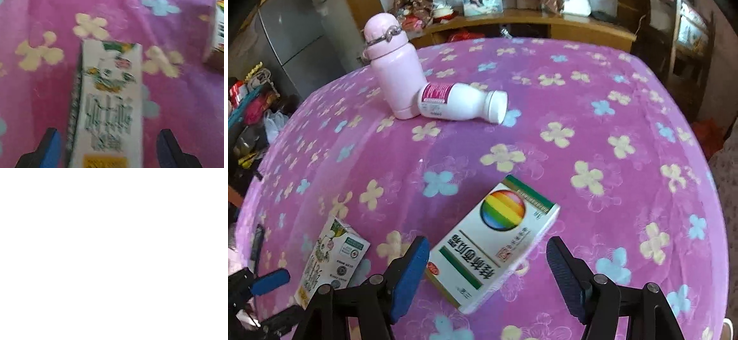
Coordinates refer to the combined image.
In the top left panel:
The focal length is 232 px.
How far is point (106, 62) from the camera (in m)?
0.166
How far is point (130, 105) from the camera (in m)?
0.152
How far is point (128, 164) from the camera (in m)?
0.130
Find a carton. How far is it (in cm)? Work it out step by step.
Location: (106, 123)
Endpoints: (69, 123), (142, 126)
Apparent size = √((142 - 69)² + (126 - 123)²) = 73 px
True size ≈ 4.7 cm
Depth = focal length × true size / apparent size = 232 × 4.7 / 73 = 14.9 cm
